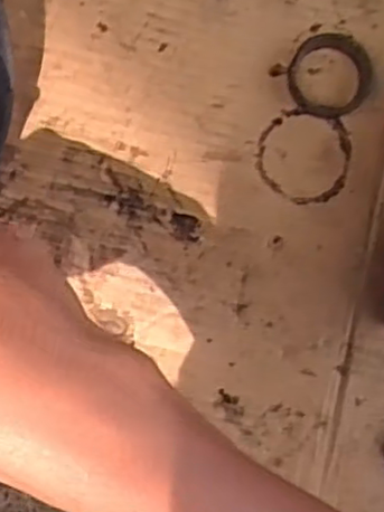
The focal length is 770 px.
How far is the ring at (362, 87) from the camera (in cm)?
47.1
